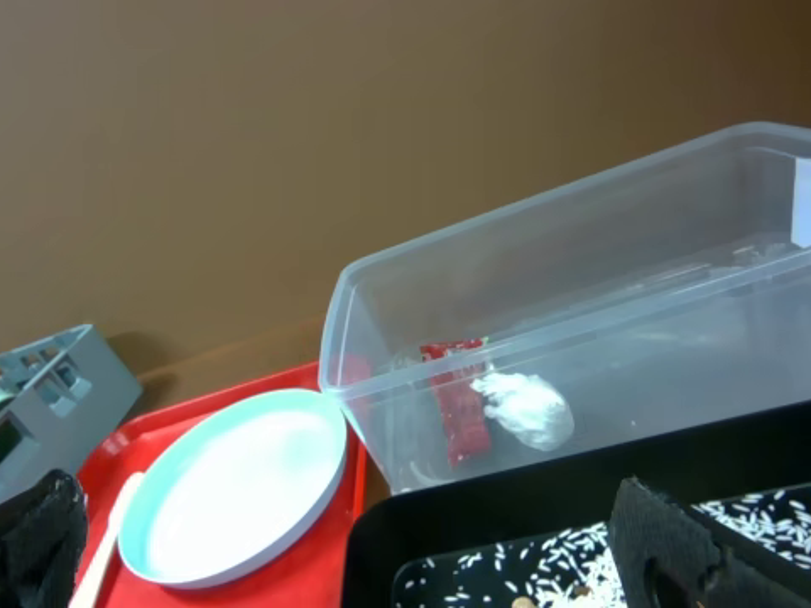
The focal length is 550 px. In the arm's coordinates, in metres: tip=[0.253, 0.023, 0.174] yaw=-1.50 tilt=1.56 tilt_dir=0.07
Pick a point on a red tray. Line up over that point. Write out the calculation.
Red tray: pixel (298, 581)
Going straight down, the gripper lands: below the image
Offset right in the image ≈ -0.108 m
Offset up in the image ≈ 0.148 m
Image right, in the arm's axes = (cos(yaw), sin(yaw)) = (cos(-1.50), sin(-1.50)) = (0.071, -0.997)
Image up, in the arm's axes = (-sin(yaw), cos(yaw)) = (0.997, 0.071)
Move = offset right × image right + offset up × image up = -0.108 × (0.071, -0.997) + 0.148 × (0.997, 0.071) = (0.140, 0.118) m
Goal = tip + move = (0.253, 0.023) + (0.140, 0.118) = (0.393, 0.141) m
Distance to move = √(0.140² + 0.118²) = 0.183 m
Lined up before the move (within 0.02 m)? 0.183 ≥ 0.02, so no
